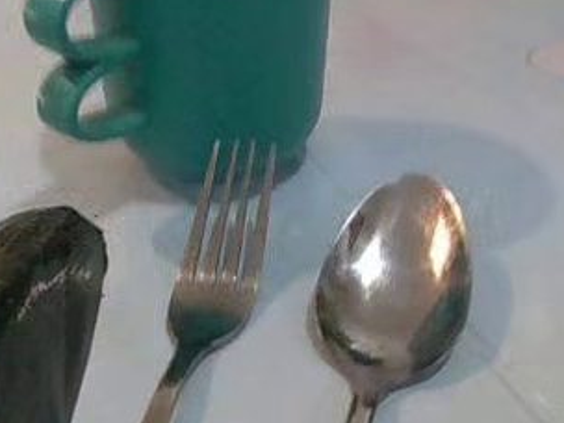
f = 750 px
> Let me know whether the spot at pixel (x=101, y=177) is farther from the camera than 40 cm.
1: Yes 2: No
2
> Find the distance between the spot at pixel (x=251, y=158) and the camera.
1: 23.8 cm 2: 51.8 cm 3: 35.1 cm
1
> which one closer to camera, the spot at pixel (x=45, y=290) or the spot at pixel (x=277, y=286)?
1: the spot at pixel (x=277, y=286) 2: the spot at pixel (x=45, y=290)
2
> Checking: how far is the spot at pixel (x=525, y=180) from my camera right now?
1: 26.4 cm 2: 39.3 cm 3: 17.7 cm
1
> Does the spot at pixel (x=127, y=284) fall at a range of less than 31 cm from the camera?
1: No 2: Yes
2
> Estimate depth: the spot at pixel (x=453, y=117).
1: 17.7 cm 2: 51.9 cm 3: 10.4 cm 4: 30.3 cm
4
